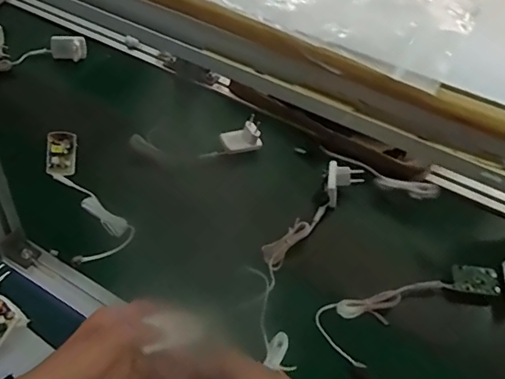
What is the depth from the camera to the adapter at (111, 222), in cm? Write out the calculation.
Edge pixels: (63, 130), (100, 259)
Physical span across the view ≈ 18.0 cm
Apparent span = √((100 - 63)² + (259 - 130)²) = 134 px
Focal length ≈ 500 px
Depth = focal length · physical span / apparent span = 500 · 18.0 / 134 = 67.2 cm
